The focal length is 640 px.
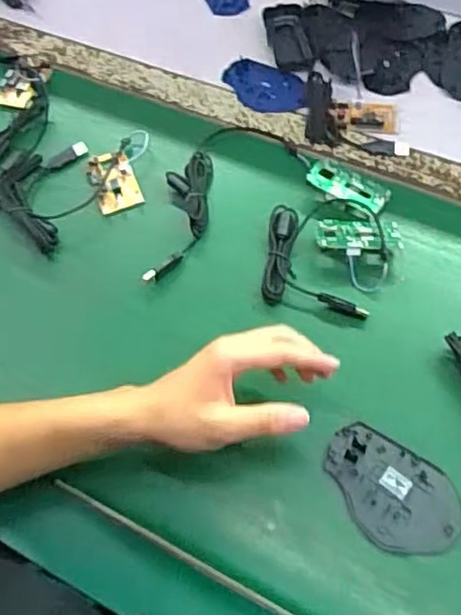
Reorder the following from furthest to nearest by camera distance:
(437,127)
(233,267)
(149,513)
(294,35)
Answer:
1. (294,35)
2. (437,127)
3. (233,267)
4. (149,513)

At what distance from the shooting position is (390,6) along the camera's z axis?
2.580 feet

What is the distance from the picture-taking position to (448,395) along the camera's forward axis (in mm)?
549

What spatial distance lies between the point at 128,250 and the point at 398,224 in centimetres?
26.9

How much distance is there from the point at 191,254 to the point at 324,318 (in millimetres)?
147

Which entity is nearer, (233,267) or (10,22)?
(233,267)

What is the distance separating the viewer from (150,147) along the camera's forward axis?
698mm

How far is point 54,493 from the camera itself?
0.528m

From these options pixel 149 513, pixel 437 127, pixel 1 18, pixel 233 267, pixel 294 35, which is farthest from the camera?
pixel 1 18

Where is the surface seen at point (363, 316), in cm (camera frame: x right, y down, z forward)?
(11.9, 0.7, 58.0)

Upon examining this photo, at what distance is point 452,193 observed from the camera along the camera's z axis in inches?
25.40

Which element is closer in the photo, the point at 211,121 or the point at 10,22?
the point at 211,121

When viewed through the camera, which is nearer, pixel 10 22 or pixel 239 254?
pixel 239 254

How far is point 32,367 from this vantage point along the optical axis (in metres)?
0.621

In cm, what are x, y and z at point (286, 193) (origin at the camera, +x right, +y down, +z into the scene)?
(5.8, -11.6, 64.9)

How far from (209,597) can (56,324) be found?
11.22 inches

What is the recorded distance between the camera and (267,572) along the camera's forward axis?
495mm

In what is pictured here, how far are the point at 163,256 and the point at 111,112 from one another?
0.746 feet

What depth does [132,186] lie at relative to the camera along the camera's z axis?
0.677m

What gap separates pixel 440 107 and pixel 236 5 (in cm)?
31.6

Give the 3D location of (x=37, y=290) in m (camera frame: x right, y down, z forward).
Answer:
(-0.193, -0.018, 0.644)

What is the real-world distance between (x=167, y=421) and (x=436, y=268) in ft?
0.977

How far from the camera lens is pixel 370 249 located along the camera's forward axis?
0.601 m
